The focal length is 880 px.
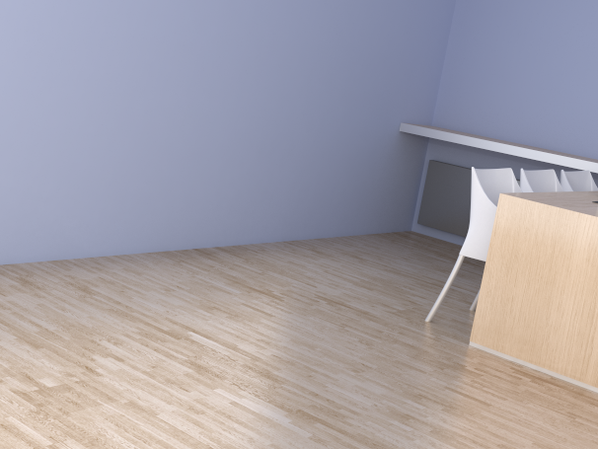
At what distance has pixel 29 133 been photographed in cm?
394

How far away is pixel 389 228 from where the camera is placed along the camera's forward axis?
6664mm

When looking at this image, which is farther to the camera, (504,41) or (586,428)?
(504,41)

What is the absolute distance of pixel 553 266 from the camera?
3.83 m

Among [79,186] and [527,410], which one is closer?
[527,410]

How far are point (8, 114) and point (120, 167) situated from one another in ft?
2.40

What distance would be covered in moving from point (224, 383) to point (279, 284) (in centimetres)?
150

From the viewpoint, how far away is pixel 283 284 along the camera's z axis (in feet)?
15.0

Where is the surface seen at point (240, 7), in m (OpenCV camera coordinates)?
(-0.33, -1.21, 4.81)

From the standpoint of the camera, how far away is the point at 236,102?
4977mm

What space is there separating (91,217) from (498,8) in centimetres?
360

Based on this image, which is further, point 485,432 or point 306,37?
point 306,37

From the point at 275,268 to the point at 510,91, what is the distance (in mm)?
2557

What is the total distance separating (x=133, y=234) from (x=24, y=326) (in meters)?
1.38

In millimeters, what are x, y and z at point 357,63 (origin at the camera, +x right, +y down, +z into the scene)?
(393, -1076, 5818)

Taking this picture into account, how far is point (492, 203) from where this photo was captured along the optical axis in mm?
4161

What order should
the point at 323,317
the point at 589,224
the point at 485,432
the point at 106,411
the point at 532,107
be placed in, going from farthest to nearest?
the point at 532,107, the point at 323,317, the point at 589,224, the point at 485,432, the point at 106,411

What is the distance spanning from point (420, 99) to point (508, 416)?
369 centimetres

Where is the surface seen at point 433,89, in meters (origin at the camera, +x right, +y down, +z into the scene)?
(1.03, -1.03, 6.68)

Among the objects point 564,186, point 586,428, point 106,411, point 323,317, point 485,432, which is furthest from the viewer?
point 564,186

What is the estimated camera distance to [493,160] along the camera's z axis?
6.49 meters

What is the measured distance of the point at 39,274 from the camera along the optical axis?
13.0ft

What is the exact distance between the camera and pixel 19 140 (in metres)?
3.91
